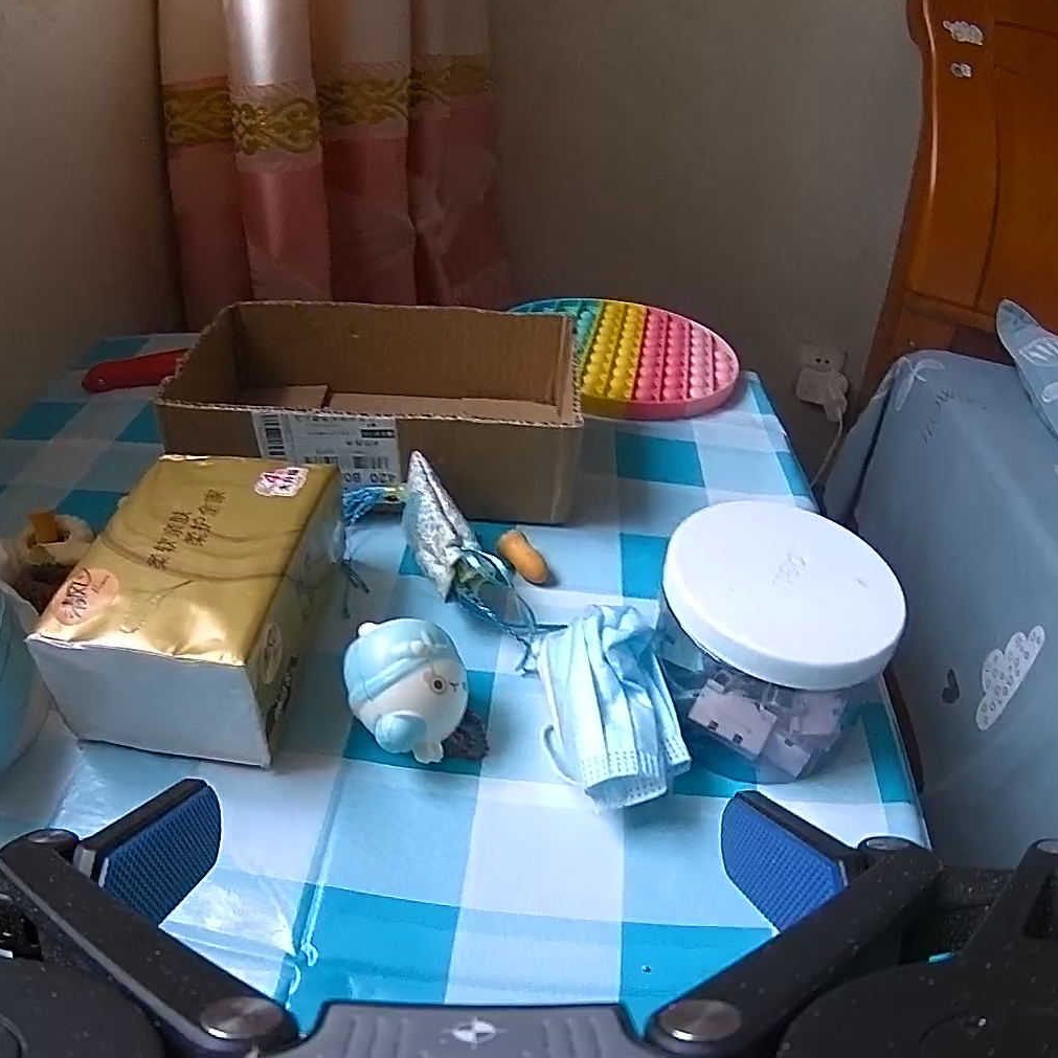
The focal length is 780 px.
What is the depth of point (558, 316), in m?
0.464
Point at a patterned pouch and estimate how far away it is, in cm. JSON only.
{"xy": [444, 523], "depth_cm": 35.2}
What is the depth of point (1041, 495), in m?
0.697
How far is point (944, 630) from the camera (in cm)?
80.6
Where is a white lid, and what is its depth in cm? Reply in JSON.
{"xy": [779, 617], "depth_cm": 26.8}
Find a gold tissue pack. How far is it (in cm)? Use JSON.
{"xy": [198, 597], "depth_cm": 28.1}
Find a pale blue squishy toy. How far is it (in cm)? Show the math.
Location: (409, 685)
Edge pixels: (399, 617), (413, 759)
Size in pixels = √((413 - 399)² + (759 - 617)²) = 143 px
Actual size ≈ 5.3 cm
Depth = focal length × actual size / size in pixels = 780 × 5.3 / 143 = 28.9 cm
